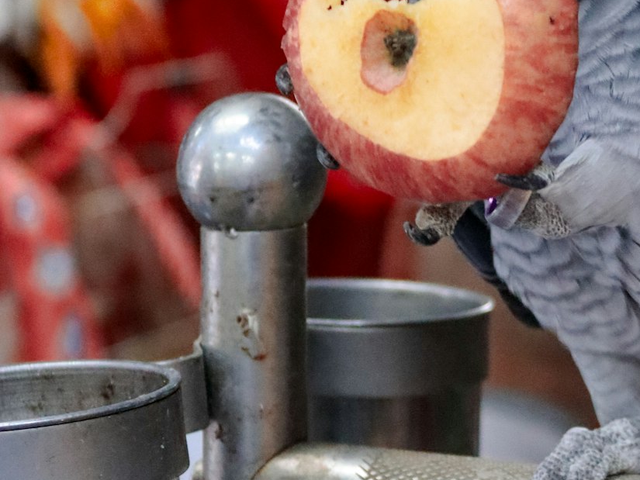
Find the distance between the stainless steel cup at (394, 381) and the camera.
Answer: 61.3 centimetres
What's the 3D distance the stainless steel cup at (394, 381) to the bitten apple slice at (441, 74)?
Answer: 14.6 centimetres
